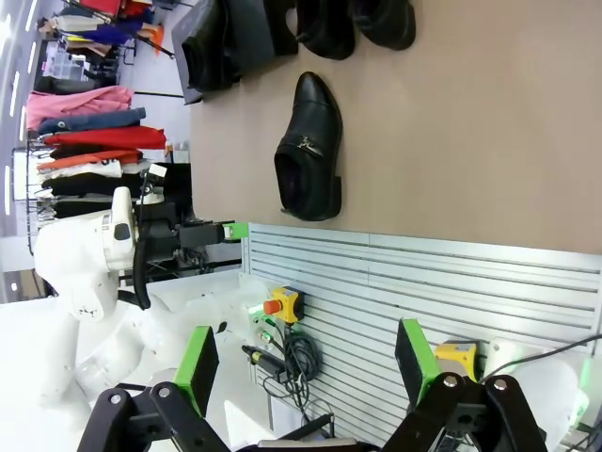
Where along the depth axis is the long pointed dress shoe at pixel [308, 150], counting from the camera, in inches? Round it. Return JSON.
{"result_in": 21}
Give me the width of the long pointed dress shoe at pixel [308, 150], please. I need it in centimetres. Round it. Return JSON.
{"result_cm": 10}
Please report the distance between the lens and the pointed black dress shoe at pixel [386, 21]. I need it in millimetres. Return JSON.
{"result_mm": 394}
